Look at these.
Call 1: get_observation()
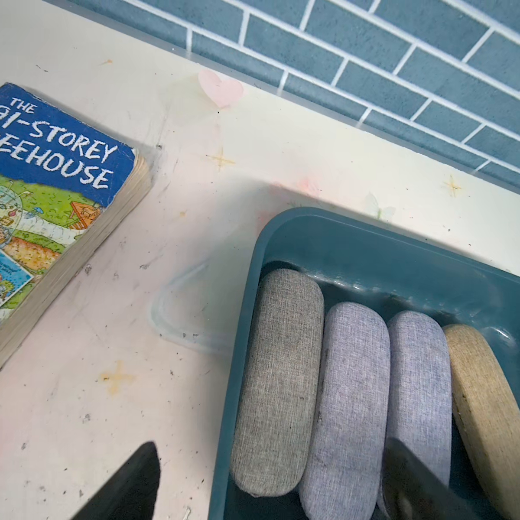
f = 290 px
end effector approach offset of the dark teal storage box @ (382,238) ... 6.7 inches.
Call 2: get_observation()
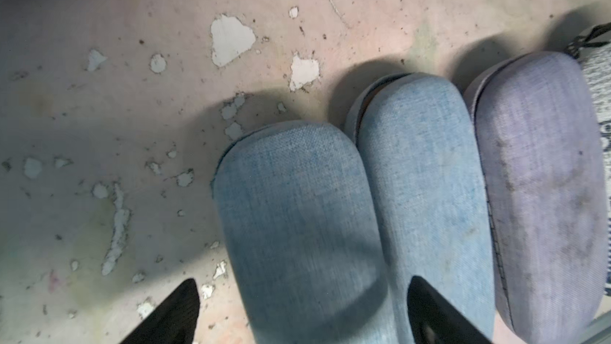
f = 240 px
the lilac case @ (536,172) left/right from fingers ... Right 4.2 inches.
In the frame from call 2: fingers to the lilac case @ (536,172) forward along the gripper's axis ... 1.3 inches.
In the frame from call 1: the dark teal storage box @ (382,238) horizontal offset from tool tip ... Right 3.7 inches.
